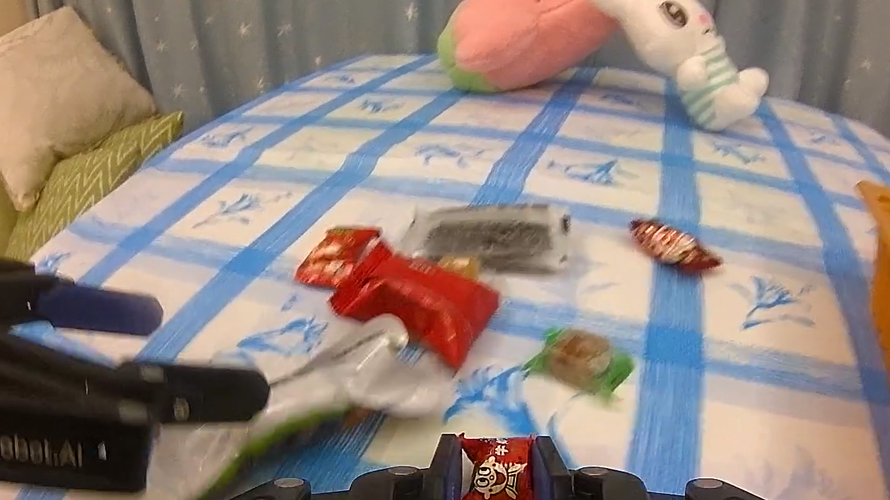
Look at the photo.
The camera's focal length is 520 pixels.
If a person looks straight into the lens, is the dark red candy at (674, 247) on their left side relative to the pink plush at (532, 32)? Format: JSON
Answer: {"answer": "yes"}
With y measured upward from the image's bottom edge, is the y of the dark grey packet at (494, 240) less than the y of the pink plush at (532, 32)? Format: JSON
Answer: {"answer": "yes"}
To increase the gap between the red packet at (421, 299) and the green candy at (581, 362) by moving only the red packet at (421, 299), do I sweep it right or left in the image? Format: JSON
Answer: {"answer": "left"}
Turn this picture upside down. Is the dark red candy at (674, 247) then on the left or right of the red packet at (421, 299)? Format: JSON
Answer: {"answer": "left"}
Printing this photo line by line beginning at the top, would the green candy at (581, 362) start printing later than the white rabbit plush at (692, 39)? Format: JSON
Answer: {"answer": "yes"}
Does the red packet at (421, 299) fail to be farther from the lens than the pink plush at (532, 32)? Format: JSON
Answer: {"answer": "yes"}
